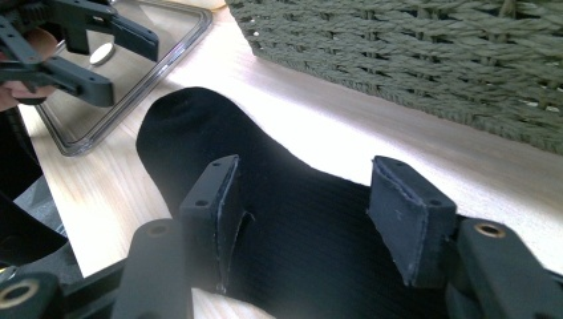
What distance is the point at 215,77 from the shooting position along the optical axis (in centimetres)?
24.7

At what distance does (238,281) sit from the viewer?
0.463 feet

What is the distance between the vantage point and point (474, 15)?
10.0cm

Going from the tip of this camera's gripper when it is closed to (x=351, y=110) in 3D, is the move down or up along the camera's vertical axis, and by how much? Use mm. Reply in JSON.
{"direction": "up", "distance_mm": 37}

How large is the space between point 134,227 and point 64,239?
0.379 m

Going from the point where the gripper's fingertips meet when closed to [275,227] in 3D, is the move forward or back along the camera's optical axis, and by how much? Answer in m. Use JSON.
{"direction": "forward", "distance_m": 0.037}

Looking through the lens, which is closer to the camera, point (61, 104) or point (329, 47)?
point (329, 47)

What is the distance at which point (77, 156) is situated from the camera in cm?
26.7

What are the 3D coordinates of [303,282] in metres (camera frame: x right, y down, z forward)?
(0.010, 0.056, 0.130)

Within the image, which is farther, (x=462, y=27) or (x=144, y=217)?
(x=144, y=217)

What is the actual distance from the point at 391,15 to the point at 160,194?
0.578ft

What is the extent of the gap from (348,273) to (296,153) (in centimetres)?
7.5

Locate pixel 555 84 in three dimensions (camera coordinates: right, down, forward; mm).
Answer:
(96, -26, 100)

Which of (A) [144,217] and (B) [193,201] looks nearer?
(B) [193,201]

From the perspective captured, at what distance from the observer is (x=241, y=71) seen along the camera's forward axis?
0.783 feet

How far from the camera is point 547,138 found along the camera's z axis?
118mm

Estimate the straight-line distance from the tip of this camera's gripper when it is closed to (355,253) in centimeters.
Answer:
4.4

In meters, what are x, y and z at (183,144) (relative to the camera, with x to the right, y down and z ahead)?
(-0.069, -0.011, 0.207)

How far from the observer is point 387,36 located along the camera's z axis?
132 millimetres

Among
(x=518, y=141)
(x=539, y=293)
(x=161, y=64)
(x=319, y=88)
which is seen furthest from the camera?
(x=161, y=64)

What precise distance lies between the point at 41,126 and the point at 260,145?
0.299 meters

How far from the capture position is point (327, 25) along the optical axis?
0.153 metres

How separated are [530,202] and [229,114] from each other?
17.5cm

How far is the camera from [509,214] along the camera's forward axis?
0.383 ft

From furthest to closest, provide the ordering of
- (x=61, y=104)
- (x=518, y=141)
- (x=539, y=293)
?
(x=61, y=104), (x=518, y=141), (x=539, y=293)

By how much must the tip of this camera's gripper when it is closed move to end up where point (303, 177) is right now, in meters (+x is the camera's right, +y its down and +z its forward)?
(0.004, 0.002, 0.047)

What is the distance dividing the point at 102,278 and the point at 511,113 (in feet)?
0.506
